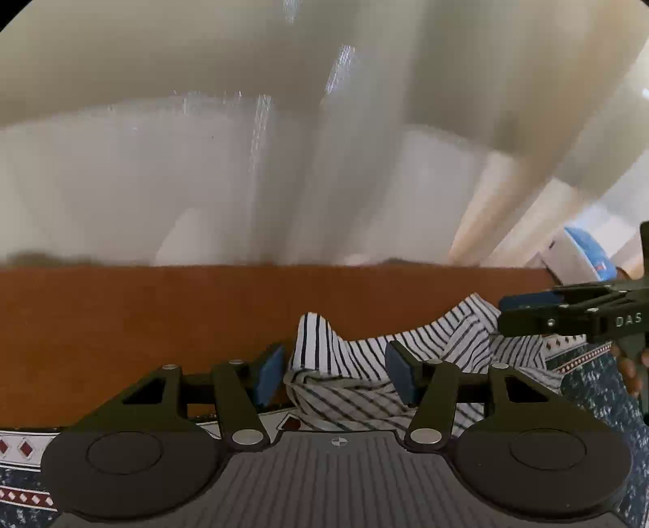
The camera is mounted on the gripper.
[request] I want to know how far the surface at (100, 136) is from the surface at (548, 325). Measure in cm. Answer in JSON.
[reply] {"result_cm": 28.2}
[request] What depth does the camera see the surface at (445, 58) at? Measure in cm. Answer in JSON.
[reply] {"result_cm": 10.6}
[request] I'm wondering how far the surface at (546, 265) is from the surface at (445, 58). Measure in cm. Answer in JSON.
[reply] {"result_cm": 33.4}
[request] how much deeper in the frame is the surface at (574, 184) than the surface at (100, 136)
Measure in cm. Answer in JSON.
[reply] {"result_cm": 14.5}
[request] Please compare the surface at (546, 265) and the surface at (484, 222) and say which is nearer to the camera. Answer in JSON.
[reply] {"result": "surface at (484, 222)"}
